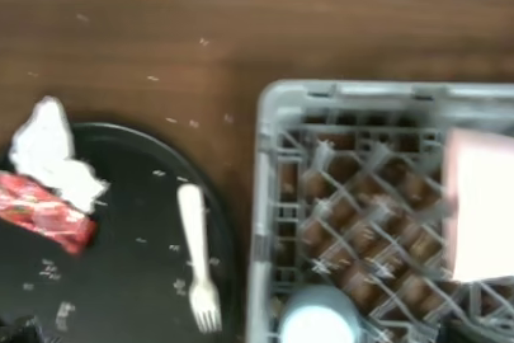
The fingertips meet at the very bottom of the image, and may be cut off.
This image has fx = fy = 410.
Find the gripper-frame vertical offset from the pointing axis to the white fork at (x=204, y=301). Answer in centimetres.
21.7 cm down
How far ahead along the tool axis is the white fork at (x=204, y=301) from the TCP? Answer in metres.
0.273 m
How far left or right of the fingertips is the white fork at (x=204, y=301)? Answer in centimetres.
3.2 cm left
